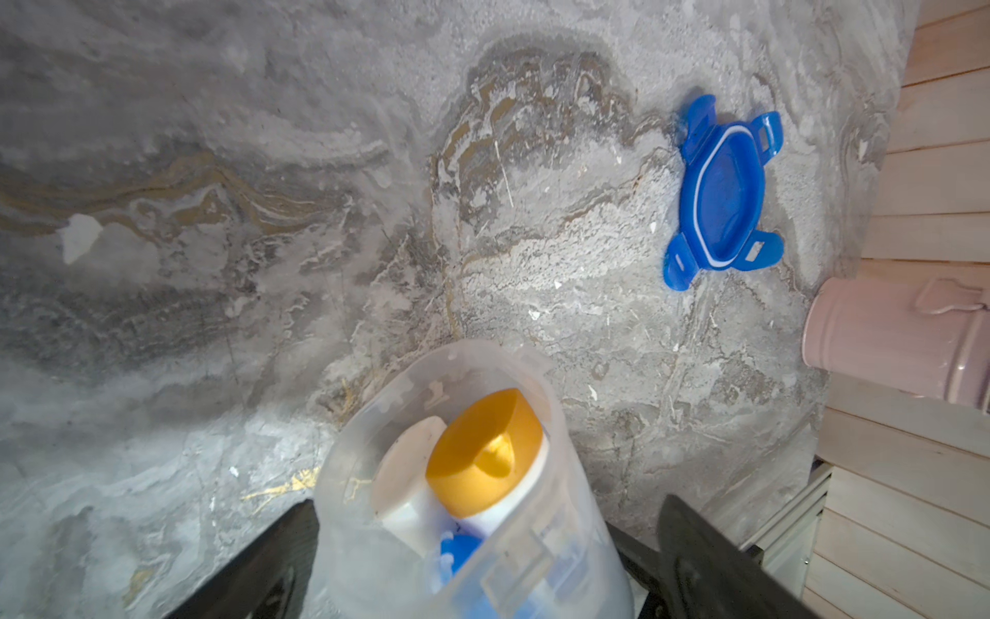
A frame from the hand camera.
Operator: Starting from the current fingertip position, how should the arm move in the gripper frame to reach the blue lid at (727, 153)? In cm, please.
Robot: right 15.3 / up 7.6 / forward 17.7
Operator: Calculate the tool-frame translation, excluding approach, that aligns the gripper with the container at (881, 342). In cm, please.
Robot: right 33.9 / down 6.4
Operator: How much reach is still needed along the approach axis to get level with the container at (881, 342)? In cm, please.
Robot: 19.2
